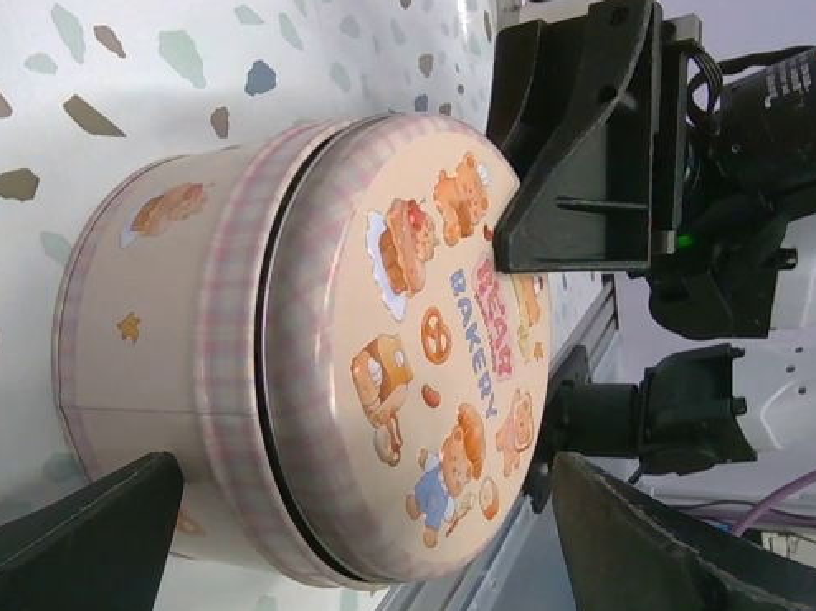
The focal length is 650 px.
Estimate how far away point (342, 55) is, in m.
0.28
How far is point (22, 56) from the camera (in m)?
0.16
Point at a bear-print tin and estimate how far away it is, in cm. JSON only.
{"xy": [286, 311], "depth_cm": 13.6}
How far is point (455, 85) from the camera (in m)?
0.39
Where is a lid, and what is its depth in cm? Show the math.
Pixel: (408, 352)
Edge pixels: (406, 116), (406, 580)
Span in pixels = 580 − 116 = 464 px
True span ≈ 12.0 cm
Depth = focal length × true span ÷ span in pixels = 650 × 12.0 ÷ 464 = 16.8 cm
